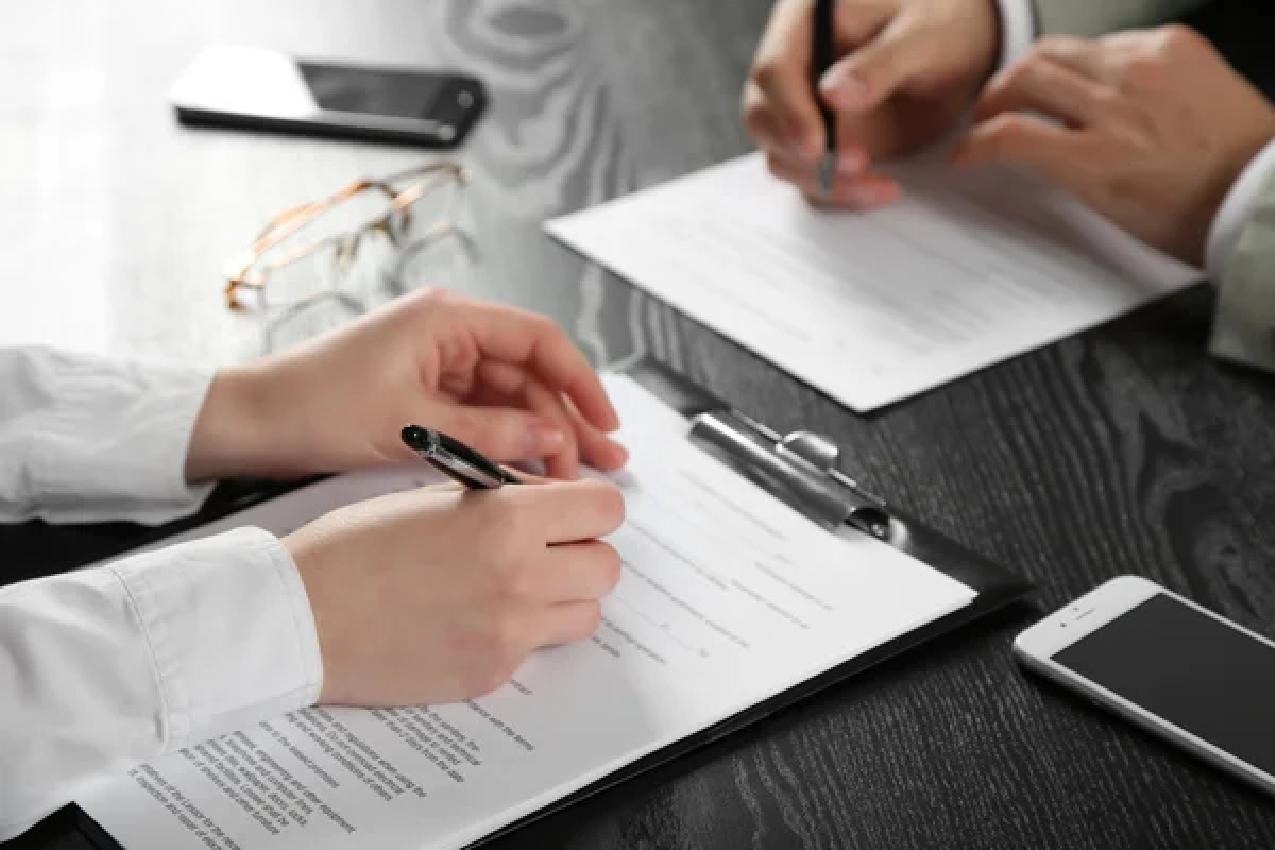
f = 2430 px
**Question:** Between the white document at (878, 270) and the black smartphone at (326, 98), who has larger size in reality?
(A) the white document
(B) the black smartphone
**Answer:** (A) the white document

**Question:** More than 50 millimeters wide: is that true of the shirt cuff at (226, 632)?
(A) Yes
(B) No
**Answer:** (A) Yes

